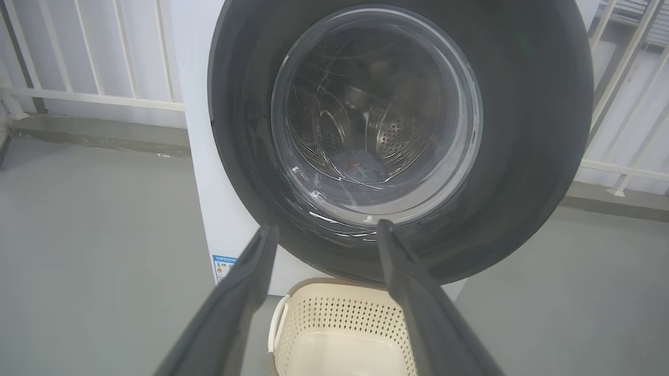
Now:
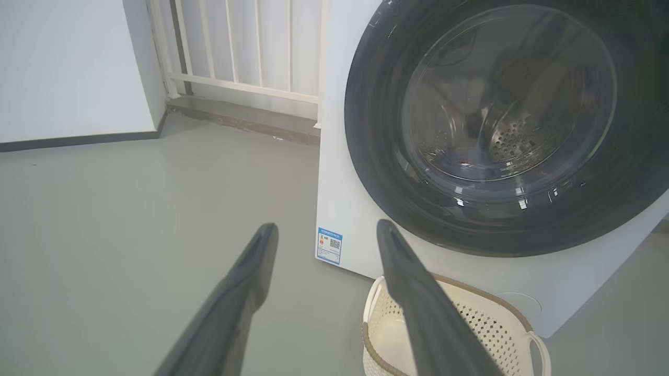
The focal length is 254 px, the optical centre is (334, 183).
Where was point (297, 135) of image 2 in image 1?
[186, 150]
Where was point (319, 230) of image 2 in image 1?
[213, 257]
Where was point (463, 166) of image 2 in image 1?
[348, 169]
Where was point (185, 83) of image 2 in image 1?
[34, 100]
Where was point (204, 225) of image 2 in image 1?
[68, 277]
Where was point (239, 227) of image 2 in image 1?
[116, 271]
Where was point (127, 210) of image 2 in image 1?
out of view
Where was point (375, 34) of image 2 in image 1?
[232, 38]
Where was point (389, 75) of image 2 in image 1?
[257, 83]
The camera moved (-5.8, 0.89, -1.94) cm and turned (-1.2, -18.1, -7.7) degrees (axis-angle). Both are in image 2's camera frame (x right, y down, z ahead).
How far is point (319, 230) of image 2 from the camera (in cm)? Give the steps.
In image 1: (213, 257)
Lens distortion: small
With the camera's turn undone = (213, 257) rotated by (1.2, 18.1, 7.7) degrees = (294, 234)
Shift in x = 294 - 319 = -25 px
Pixels from centre = 294 - 334 = -40 px
Depth = (focal length * move right - pixels from centre * move ahead) / shift = (254 * (-5.8) - (-40) * (-1.94)) / (-25) = (-1473.2 - 77.6) / (-25) = -1550.8 / (-25) = 62.0 cm
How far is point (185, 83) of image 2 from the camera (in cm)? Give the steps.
In image 1: (34, 100)
Lens distortion: too large to triangulate
Depth by eye ≈ 139.5 cm
